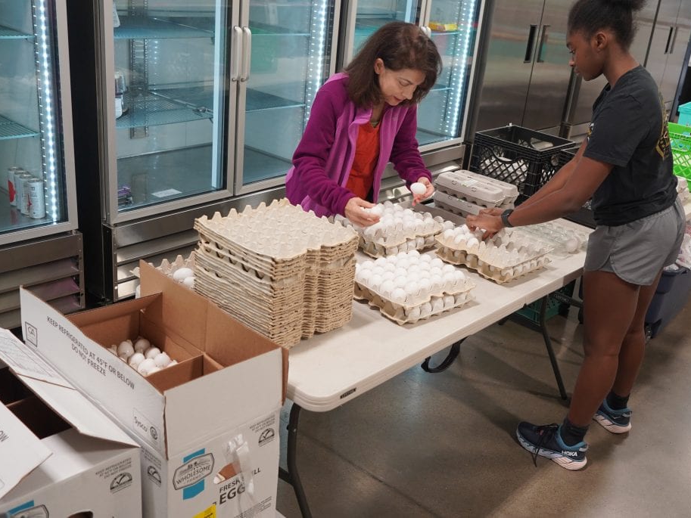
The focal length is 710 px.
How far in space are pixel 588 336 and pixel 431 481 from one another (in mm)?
827

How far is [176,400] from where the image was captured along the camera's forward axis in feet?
4.34

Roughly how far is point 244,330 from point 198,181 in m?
2.38

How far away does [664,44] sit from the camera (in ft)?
22.3

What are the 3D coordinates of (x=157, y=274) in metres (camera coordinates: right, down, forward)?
(-0.49, 0.04, 1.86)

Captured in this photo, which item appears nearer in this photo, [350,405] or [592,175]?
[592,175]

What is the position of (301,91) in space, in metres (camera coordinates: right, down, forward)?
(-0.26, -1.00, 4.22)

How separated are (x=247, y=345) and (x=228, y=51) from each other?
2.21 meters

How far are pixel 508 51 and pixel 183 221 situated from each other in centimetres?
272

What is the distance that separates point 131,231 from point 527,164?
1820 millimetres

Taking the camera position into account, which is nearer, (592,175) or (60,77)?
(592,175)

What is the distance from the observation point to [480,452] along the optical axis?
2.98 m

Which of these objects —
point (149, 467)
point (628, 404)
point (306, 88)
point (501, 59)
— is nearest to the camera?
point (149, 467)

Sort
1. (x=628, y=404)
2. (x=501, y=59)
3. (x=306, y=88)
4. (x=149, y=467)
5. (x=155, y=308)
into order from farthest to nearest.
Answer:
(x=501, y=59) → (x=306, y=88) → (x=628, y=404) → (x=155, y=308) → (x=149, y=467)

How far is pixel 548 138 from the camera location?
3291 mm

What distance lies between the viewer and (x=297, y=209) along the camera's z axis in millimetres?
2108

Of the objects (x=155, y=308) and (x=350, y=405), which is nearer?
(x=155, y=308)

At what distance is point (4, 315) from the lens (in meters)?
3.10

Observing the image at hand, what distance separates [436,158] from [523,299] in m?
2.60

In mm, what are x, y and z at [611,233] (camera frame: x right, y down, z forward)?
(918, -89, 2459)

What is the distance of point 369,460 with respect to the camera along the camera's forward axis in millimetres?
2869

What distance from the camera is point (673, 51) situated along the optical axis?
23.0 ft

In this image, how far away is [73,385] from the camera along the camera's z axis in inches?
63.4
